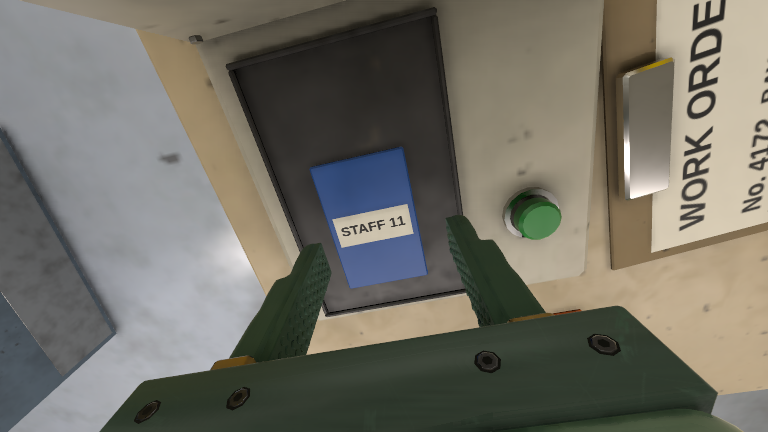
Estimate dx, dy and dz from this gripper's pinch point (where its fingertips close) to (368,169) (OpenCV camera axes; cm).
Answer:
(-1.0, -4.2, 0.9)

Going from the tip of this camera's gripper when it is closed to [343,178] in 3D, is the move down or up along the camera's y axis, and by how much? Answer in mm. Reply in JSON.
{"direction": "up", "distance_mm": 37}

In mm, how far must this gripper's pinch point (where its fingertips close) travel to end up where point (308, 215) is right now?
55

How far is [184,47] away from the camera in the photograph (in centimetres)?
18.5

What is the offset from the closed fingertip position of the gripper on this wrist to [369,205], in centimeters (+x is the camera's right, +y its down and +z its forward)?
(-1.0, -2.2, 1.7)

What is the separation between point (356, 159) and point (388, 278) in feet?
0.27

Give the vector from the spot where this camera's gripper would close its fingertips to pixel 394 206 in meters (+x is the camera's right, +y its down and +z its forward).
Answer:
(0.005, -0.022, 0.018)

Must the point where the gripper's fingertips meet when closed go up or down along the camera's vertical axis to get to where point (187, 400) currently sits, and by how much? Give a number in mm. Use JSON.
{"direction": "down", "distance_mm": 23}

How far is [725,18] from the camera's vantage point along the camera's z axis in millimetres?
173

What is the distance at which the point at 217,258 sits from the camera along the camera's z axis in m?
1.28

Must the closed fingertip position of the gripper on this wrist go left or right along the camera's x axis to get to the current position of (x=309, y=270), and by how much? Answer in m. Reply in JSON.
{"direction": "left", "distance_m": 0.034}

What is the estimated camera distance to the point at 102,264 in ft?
4.27

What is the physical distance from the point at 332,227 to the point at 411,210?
0.162 ft

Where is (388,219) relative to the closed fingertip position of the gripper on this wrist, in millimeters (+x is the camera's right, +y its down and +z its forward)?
(2, -14, 20)

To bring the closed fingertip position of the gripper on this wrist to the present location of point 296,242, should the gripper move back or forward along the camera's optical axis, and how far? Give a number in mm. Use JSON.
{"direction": "forward", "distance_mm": 28}

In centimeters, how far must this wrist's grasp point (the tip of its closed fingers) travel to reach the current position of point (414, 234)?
3.1

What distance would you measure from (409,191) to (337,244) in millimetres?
56

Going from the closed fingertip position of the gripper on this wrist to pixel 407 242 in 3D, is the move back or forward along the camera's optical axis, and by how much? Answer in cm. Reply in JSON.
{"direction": "forward", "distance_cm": 2.7}

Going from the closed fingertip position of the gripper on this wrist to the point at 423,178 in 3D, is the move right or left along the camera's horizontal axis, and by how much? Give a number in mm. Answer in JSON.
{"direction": "right", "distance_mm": 22}

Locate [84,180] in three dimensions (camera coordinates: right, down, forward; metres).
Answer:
(-1.194, -0.142, 1.142)
